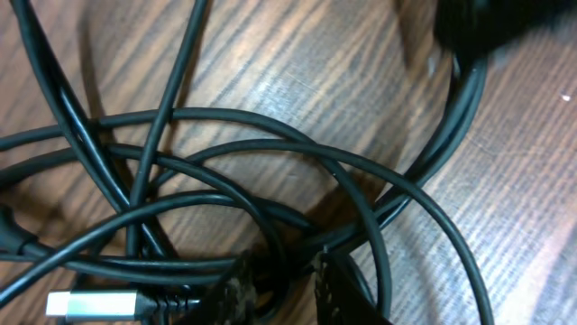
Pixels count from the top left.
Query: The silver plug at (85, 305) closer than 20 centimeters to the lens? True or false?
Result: true
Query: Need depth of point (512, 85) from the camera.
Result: 10.1 centimeters
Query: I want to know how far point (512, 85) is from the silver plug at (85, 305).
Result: 16.5 centimeters
